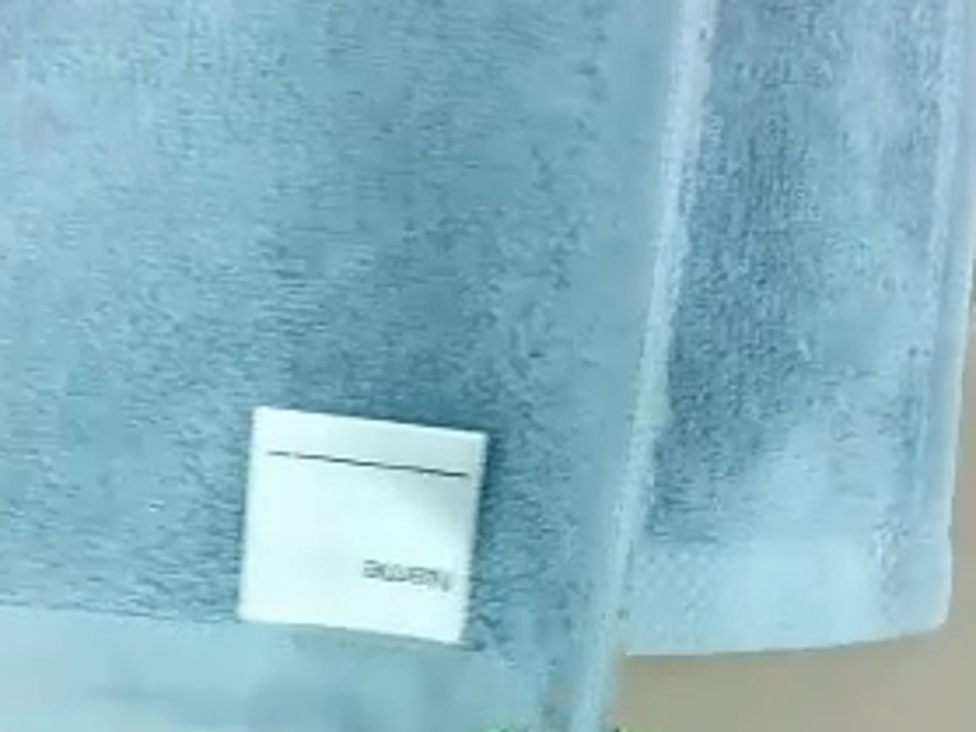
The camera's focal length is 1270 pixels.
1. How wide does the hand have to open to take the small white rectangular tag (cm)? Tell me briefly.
Probably around 3.5cm.
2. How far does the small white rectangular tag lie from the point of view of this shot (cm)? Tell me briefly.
The camera is 19.2cm from the small white rectangular tag.
